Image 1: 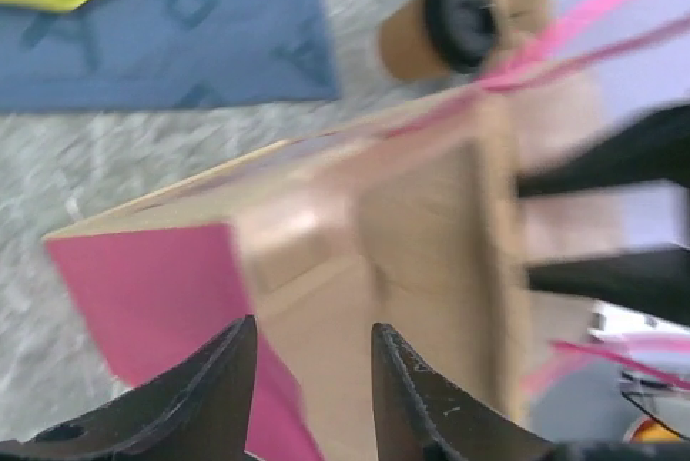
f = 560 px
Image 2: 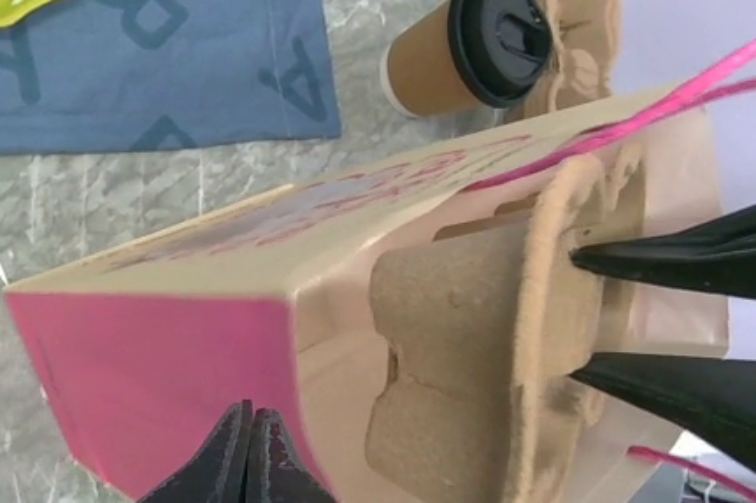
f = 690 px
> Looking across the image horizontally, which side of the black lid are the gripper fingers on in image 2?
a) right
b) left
b)
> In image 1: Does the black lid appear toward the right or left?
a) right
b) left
a)
